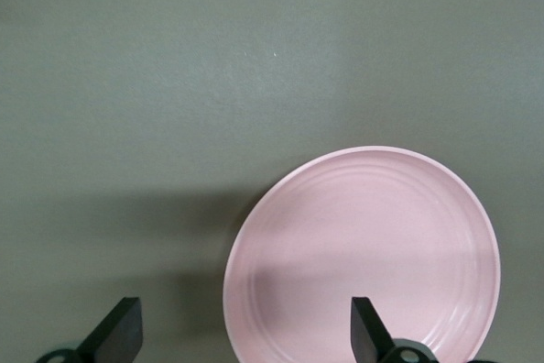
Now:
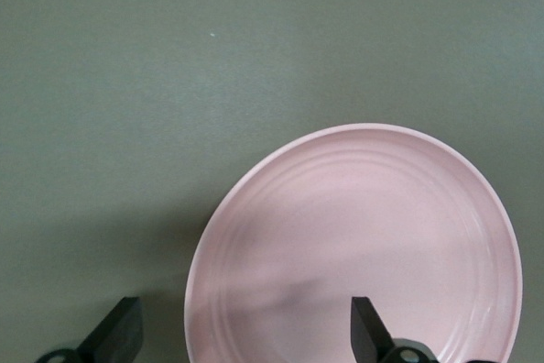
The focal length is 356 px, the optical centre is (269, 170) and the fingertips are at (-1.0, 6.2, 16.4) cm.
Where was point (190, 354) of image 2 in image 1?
[226, 315]
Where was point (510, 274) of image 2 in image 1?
[490, 285]
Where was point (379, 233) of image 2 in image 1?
[386, 236]
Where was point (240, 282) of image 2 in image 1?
[268, 259]
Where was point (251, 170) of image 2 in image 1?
[292, 172]
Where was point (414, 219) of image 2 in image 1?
[417, 229]
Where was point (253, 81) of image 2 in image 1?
[302, 97]
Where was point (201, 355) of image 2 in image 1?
[233, 316]
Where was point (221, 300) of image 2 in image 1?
[252, 272]
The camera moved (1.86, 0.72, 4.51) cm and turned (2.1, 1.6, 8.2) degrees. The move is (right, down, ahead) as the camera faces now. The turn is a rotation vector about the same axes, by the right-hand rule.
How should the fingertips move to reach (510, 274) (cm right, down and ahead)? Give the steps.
In image 1: (490, 285)
Lens distortion: small
Corrected for the turn = (490, 285) rotated by (-2.1, -1.6, -8.2) degrees = (494, 265)
Shift in x = 494 - 510 = -16 px
Pixels from centre = 494 - 269 = 225 px
Depth = (focal length * move right - pixels from centre * move ahead) / shift = (356 * 1.86 - 225 * 4.51) / (-16) = (662.16 - 1014.75) / (-16) = -352.59 / (-16) = 22.0 cm
Right of the camera ~ 15.1 cm
Down from the camera ~ 6.5 cm
Offset = (right, down, depth) - fingertips = (15.1, 6.5, 22.0) - (-1.0, 6.2, 16.4) = (16.1, 0.3, 5.6) cm
If I closed now, would that point be between the fingertips? no
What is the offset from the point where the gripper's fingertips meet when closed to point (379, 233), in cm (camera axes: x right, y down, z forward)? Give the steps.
In image 1: (386, 236)
Lens distortion: small
Corrected for the turn = (386, 236) rotated by (-2.1, -1.6, -8.2) degrees = (385, 232)
Shift in x = 385 - 379 = 6 px, too small to triangulate
Estimated depth ~ 21.7 cm
Right of the camera = (x - centre x) * depth / focal length = (379 - 269) * 21.7 / 356 = 6.7 cm
Down from the camera = (y - centre y) * depth / focal length = (233 - 170) * 21.7 / 356 = 3.8 cm
Offset = (right, down, depth) - fingertips = (6.7, 3.8, 21.7) - (-1.0, 6.2, 16.4) = (7.7, -2.4, 5.3) cm
If I closed now, would that point be between the fingertips? no
